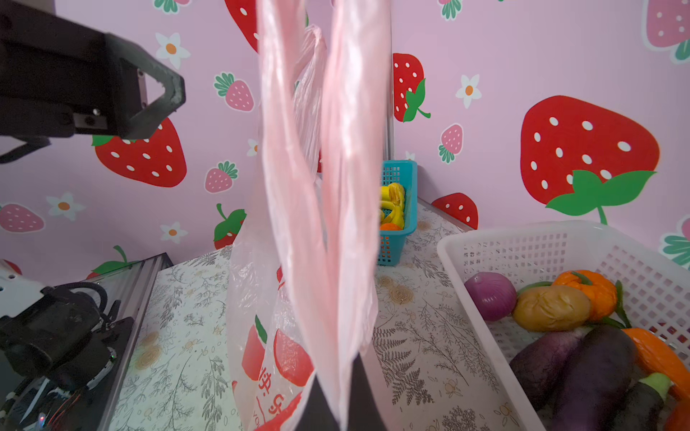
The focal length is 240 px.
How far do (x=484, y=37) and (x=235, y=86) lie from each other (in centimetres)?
54.8

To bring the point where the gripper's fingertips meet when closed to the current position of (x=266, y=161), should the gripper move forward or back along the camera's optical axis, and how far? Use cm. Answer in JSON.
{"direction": "back", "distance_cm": 3.3}

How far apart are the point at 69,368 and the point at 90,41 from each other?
43.8 centimetres

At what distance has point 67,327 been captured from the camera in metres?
0.342

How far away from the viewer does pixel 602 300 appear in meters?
0.322

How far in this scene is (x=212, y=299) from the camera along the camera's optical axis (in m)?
0.507

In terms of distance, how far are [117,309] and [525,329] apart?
0.739 m

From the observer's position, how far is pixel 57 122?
155mm

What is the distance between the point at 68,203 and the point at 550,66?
0.986 m

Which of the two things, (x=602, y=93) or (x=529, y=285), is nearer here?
(x=602, y=93)

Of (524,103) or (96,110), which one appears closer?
(96,110)

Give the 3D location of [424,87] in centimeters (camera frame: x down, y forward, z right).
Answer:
(-29.6, 62.3, 21.6)

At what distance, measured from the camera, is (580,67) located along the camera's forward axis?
35.1 cm

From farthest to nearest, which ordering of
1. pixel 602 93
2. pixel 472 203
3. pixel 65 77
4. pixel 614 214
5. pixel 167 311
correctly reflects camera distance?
pixel 472 203
pixel 167 311
pixel 614 214
pixel 602 93
pixel 65 77

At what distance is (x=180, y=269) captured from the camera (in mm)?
606

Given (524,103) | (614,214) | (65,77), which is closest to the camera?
(65,77)

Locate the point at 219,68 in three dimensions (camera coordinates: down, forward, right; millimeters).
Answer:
(-310, 564, -284)

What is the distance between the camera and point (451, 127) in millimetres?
582

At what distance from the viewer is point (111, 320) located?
0.481m

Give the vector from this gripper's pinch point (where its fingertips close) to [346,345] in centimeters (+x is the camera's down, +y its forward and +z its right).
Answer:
(-1.8, -3.2, 0.2)

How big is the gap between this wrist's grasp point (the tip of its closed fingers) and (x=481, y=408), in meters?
0.317

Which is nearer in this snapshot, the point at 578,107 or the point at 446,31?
the point at 578,107

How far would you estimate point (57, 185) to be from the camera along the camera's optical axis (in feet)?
1.736

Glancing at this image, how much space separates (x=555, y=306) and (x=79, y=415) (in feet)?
2.195

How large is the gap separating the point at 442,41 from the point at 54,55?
620mm

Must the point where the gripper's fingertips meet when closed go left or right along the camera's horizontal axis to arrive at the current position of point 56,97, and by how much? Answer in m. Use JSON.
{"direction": "left", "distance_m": 0.185}

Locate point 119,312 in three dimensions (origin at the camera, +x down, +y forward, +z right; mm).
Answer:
(205, 514, -472)
